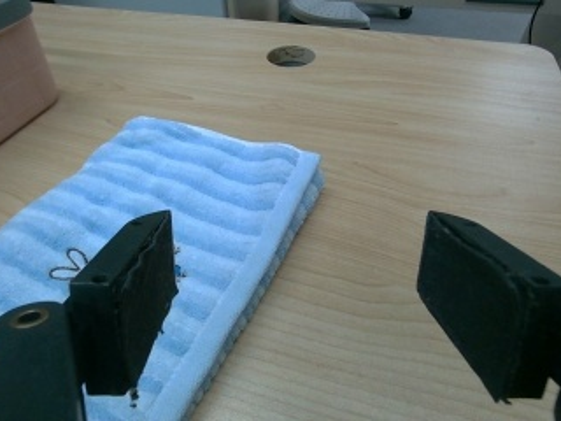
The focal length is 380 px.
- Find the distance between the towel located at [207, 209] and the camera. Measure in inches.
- roughly 8.8 inches
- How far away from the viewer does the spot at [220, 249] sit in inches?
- roughly 8.0 inches
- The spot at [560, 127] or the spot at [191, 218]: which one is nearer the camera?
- the spot at [191, 218]
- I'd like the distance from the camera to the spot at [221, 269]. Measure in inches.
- roughly 7.6 inches
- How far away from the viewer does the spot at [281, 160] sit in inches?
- roughly 9.2 inches
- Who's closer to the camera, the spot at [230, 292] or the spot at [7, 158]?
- the spot at [230, 292]
